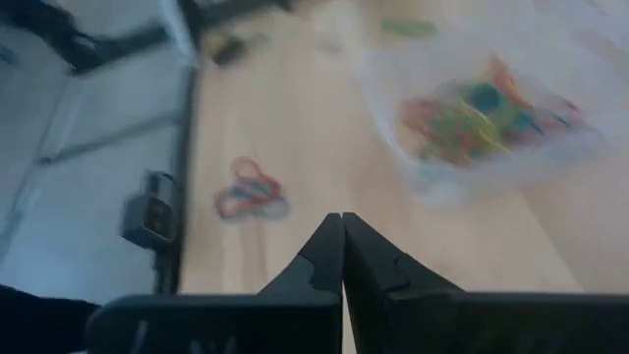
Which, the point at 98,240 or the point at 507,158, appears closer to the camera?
the point at 507,158

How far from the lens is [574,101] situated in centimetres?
30.9

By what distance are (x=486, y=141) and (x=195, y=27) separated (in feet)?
1.800

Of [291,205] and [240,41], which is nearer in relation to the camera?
[291,205]

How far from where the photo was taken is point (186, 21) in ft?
1.879

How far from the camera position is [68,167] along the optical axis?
6.106 ft

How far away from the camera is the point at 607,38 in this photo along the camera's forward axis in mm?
341

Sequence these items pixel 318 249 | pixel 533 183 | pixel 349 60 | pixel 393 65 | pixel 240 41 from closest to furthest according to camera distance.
pixel 318 249 < pixel 533 183 < pixel 393 65 < pixel 349 60 < pixel 240 41

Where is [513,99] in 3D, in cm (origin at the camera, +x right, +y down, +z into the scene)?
(20.4, -7.8, 32.3)

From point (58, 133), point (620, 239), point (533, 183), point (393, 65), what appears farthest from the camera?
point (58, 133)

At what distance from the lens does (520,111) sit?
30.8 cm

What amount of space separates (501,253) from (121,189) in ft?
5.835

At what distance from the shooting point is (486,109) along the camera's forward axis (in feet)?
1.021

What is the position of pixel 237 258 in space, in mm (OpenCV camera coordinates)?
(-75, 81, 314)

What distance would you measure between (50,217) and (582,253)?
211.9cm

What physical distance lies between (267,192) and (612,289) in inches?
11.62

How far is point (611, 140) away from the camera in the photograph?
27.7 centimetres

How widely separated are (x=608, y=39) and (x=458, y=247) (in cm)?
29.5

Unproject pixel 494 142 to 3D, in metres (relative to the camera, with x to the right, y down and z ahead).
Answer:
(0.168, -0.032, 0.293)

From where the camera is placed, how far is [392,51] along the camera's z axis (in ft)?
1.404

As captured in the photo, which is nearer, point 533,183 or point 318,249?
point 318,249

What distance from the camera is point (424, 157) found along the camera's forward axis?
319 mm

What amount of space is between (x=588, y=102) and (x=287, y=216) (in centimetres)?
31.3
